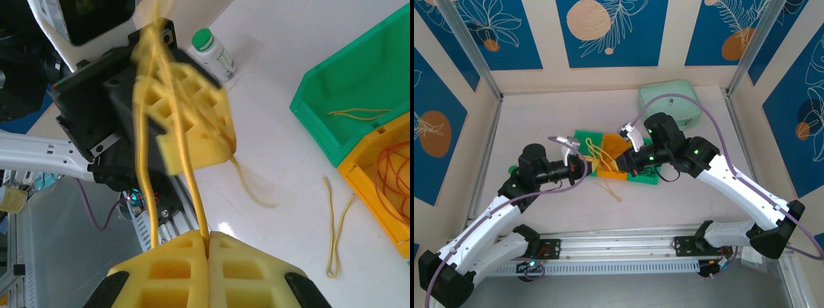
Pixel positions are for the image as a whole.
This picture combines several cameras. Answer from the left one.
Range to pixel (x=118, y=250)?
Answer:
about 0.517 meters
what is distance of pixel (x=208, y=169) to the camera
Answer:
about 0.470 meters
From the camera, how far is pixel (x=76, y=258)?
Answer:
about 0.575 meters
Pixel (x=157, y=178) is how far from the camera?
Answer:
about 0.505 meters
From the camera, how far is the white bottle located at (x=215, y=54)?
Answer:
about 0.457 meters
